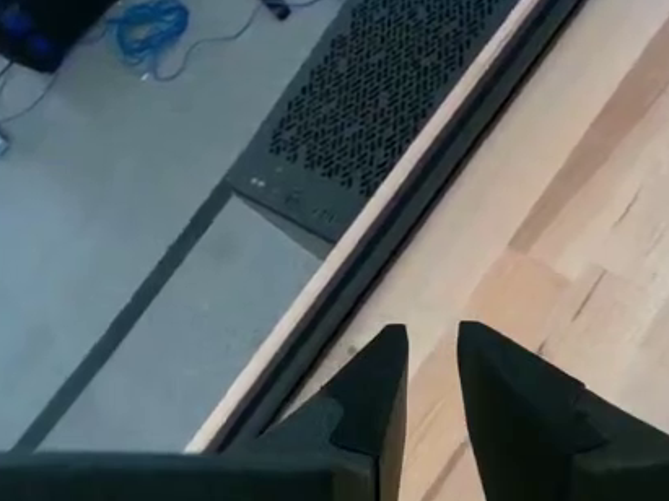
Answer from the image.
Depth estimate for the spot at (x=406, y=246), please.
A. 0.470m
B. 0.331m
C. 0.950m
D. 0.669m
B
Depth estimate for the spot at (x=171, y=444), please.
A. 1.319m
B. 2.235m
A
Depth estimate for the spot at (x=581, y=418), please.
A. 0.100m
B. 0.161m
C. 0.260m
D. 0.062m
D
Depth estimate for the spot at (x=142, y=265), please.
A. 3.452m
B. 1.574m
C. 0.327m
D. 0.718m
B
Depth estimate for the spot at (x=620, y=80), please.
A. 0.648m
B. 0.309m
B
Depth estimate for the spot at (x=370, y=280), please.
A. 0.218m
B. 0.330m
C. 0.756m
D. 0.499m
B
